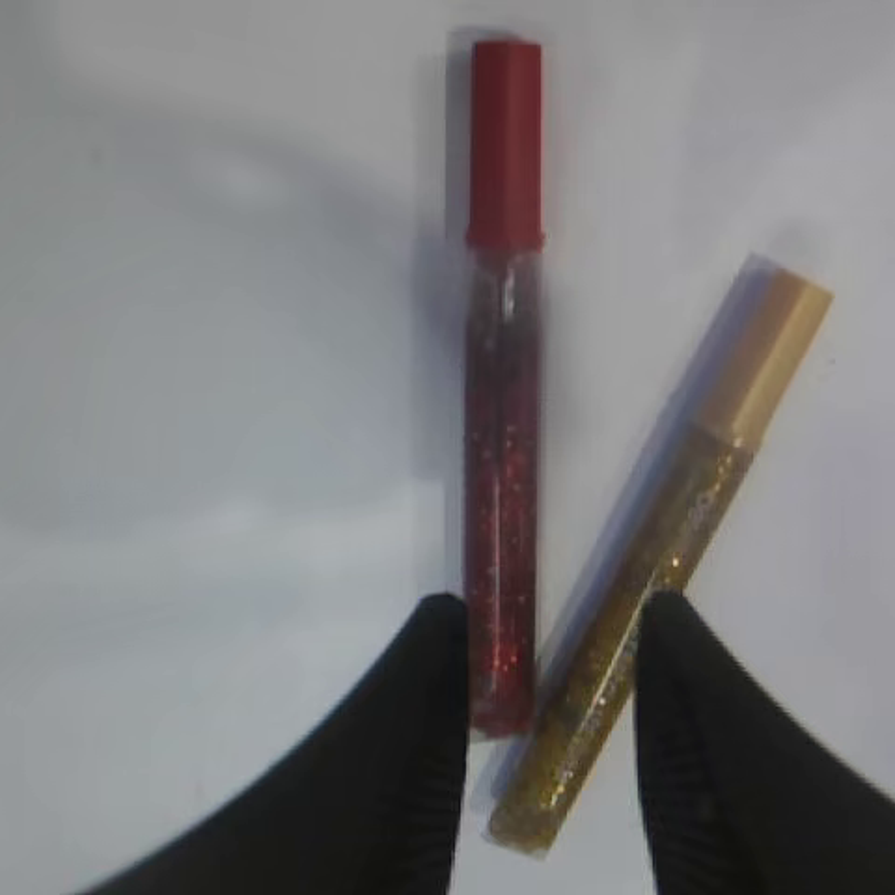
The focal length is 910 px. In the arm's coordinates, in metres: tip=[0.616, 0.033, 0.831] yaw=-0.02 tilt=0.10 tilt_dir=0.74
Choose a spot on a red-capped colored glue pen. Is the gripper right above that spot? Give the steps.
Red-capped colored glue pen: at (506, 241)
Spot straight below the gripper: (533, 521)
Error right in the picture ≈ -0.005 m
Error up in the picture ≈ 0.051 m
Picture right, in the arm's axes = (cos(yaw), sin(yaw)) = (cos(-0.02), sin(-0.02)) = (1.000, -0.020)
Picture up, in the arm's axes = (-sin(yaw), cos(yaw)) = (0.020, 1.000)
Move = error right · picture right + error up · picture up = -0.005 · (1.000, -0.020) + 0.051 · (0.020, 1.000) = (-0.004, 0.051) m
New position = tip + move = (0.616, 0.033) + (-0.004, 0.051) = (0.612, 0.084) m
Distance to move = √((-0.004)² + 0.051²) = 0.051 m
Lined up (within 0.02 m)? 0.051 ≥ 0.02, so no
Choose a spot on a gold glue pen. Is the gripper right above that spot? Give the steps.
Gold glue pen: at (771, 316)
Spot straight below the gripper: (533, 521)
Error right in the picture ≈ 0.043 m
Error up in the picture ≈ 0.037 m
Picture right, in the arm's axes = (cos(yaw), sin(yaw)) = (cos(-0.02), sin(-0.02)) = (1.000, -0.020)
Picture up, in the arm's axes = (-sin(yaw), cos(yaw)) = (0.020, 1.000)
Move = error right · picture right + error up · picture up = 0.043 · (1.000, -0.020) + 0.037 · (0.020, 1.000) = (0.044, 0.036) m
New position = tip + move = (0.616, 0.033) + (0.044, 0.036) = (0.660, 0.069) m
Distance to move = √(0.044² + 0.036²) = 0.057 m
Lined up (within 0.02 m)? 0.057 ≥ 0.02, so no
